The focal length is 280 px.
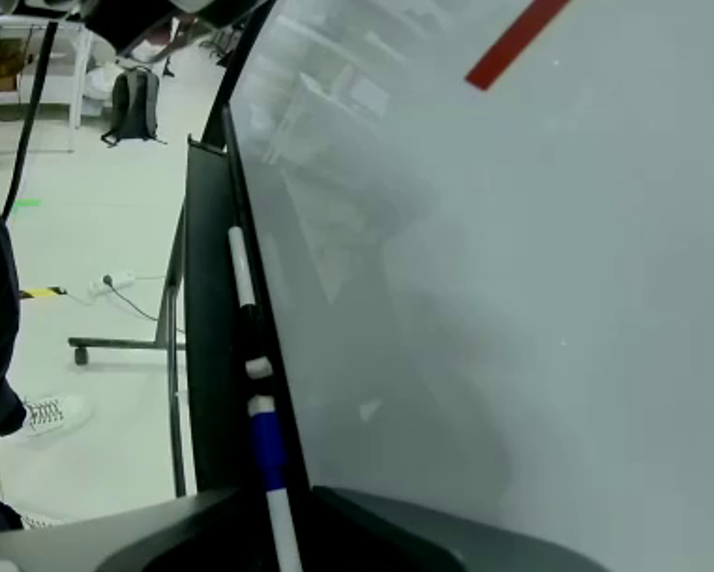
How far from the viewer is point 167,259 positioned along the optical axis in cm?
98.8

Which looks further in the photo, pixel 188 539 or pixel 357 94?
pixel 357 94

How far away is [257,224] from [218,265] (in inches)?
1.77

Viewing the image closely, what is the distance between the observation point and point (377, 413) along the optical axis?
88 millimetres

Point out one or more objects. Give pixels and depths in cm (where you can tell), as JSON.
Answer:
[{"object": "whiteboard marker", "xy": [276, 512]}, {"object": "tray", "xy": [205, 299], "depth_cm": 13.9}]

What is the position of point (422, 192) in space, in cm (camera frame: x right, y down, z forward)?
(2.1, -3.0, 9.3)

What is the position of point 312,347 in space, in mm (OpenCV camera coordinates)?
(-19, 27, 120)

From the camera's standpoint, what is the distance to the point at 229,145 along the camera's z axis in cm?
26.1

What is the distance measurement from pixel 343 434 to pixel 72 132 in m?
2.06

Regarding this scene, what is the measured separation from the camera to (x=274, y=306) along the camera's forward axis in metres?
0.15

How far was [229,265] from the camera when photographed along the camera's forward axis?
16.4 centimetres

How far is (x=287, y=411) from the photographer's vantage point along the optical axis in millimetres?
127

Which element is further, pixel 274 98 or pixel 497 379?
pixel 274 98

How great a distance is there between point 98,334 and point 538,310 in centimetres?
104.7

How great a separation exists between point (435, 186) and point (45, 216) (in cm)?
146.1

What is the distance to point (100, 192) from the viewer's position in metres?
0.98

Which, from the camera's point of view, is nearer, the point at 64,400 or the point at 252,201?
the point at 252,201

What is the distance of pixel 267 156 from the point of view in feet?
0.65
